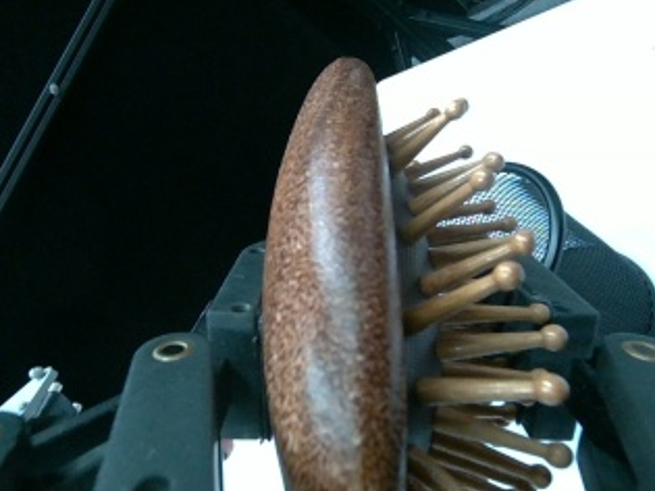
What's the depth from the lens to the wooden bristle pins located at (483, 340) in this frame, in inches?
2.9

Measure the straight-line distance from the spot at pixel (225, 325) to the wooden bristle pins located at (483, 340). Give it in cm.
4.2

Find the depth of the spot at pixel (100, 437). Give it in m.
0.067

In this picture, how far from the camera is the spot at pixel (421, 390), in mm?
69

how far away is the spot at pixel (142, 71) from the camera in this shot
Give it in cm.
117.4

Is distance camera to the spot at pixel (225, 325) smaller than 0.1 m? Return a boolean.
true

